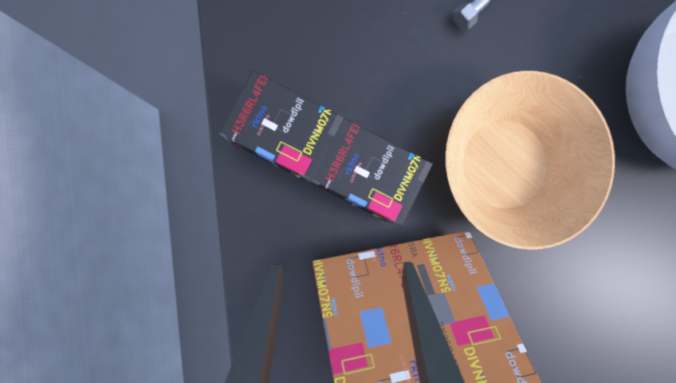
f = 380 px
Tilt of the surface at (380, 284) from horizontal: 36°
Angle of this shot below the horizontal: 84°
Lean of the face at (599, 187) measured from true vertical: 36°
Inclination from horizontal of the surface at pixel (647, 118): 81°
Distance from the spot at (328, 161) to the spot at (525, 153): 16.1 centimetres
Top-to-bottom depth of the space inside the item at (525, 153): 3.4 centimetres
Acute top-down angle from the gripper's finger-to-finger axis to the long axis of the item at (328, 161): 27°
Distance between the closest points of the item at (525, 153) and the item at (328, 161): 1.2 centimetres
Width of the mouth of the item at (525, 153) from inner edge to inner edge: 11.7 centimetres
